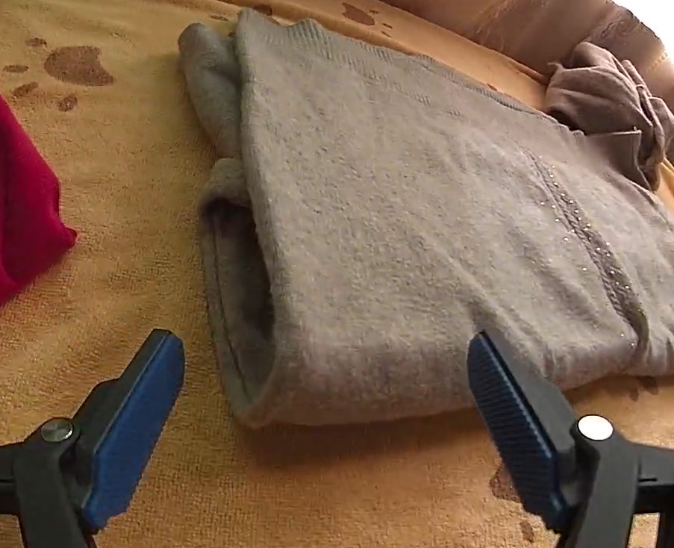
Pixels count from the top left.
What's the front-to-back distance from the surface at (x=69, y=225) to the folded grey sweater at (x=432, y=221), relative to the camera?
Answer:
~5.7cm
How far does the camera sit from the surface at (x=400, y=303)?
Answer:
~15.7cm
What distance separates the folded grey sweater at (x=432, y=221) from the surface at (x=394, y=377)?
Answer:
~9.2cm
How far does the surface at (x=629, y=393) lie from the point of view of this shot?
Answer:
~23.5cm
